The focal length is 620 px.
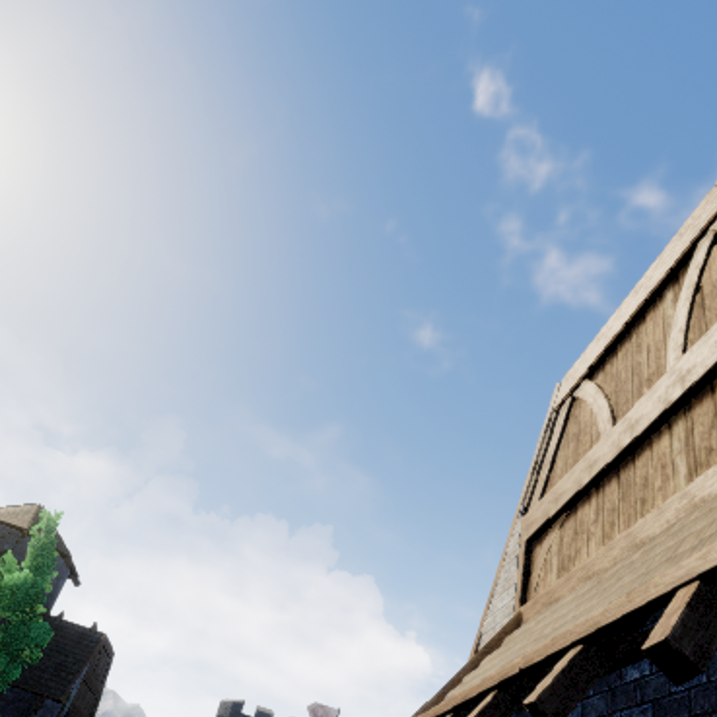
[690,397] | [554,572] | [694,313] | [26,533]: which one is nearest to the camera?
[690,397]

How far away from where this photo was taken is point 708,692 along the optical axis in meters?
3.77

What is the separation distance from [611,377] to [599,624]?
12.9ft

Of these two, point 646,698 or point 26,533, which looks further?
point 26,533

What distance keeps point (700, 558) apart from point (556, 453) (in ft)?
15.8

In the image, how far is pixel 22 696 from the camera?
20.0m

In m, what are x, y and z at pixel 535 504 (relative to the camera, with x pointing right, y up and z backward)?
(2.11, -1.84, -7.70)

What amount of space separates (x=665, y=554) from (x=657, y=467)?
162cm

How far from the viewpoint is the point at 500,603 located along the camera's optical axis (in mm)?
7415

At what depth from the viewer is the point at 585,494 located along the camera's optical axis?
656 cm

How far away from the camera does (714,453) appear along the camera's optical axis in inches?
190

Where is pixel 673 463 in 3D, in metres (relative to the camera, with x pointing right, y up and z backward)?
(2.48, -0.90, -5.27)

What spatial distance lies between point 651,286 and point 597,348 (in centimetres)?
99

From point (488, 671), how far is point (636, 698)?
1.46 meters

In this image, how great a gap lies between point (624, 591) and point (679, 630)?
141cm

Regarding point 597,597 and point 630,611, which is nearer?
point 630,611

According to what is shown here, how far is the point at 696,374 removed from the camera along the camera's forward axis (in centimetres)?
530

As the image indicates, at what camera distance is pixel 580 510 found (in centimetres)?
657

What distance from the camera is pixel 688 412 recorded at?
5388 millimetres

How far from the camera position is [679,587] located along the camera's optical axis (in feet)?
10.1

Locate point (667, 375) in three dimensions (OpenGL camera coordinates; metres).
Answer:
(2.58, -0.22, -5.73)

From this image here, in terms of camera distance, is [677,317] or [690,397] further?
[677,317]

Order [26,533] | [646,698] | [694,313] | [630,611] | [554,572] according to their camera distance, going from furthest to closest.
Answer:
[26,533]
[554,572]
[694,313]
[646,698]
[630,611]
